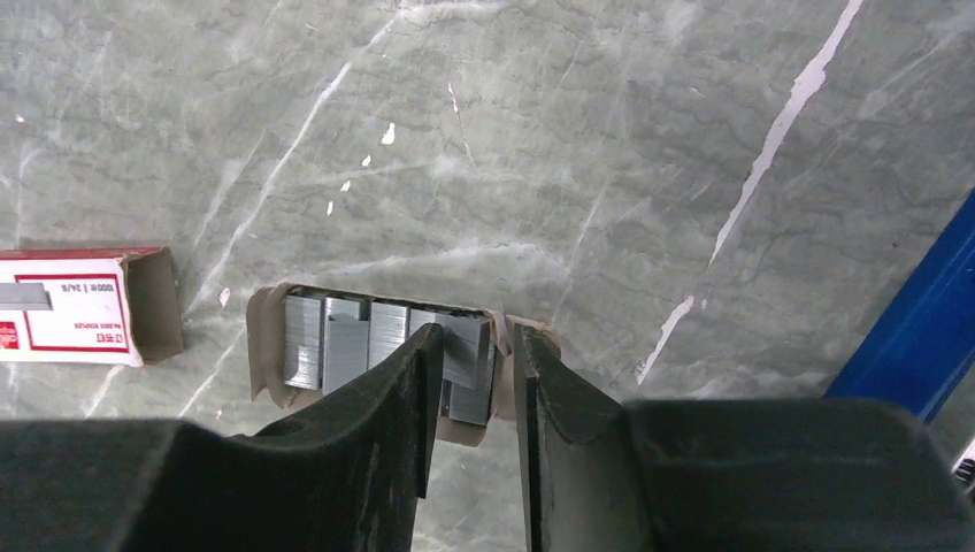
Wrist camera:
Q1. Please report the distance between the fingertips and the red-and-white box at (109,322). I need it in mm. Roughly is fine. Answer in JSON.
A1. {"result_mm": 124}

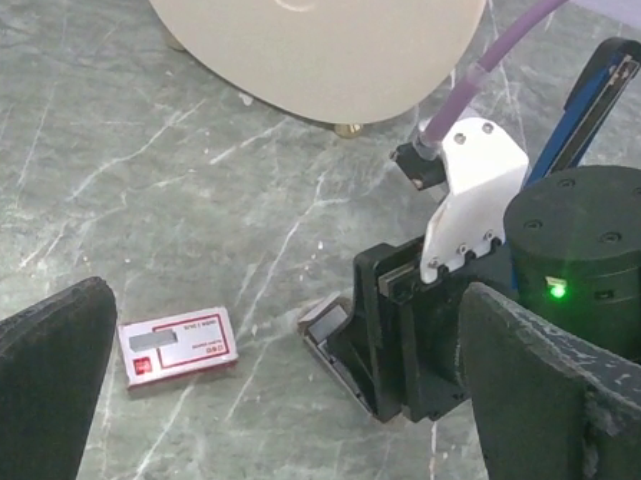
Q2. Please report the distance between the fingertips and the red-and-white box at (178,346). I need it in mm. Roughly is fine. Answer in JSON.
A2. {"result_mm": 250}

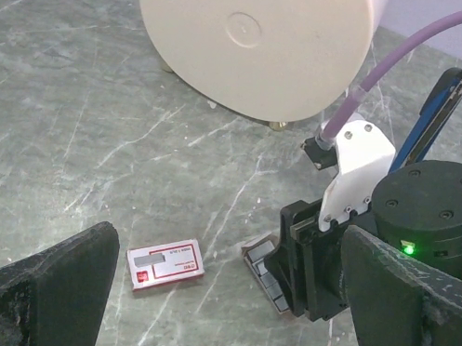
Q3. Please report the distance between the fingertips and the red-and-white box at (167,262). I need it in mm. Roughly is fine. Answer in JSON.
A3. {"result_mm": 248}

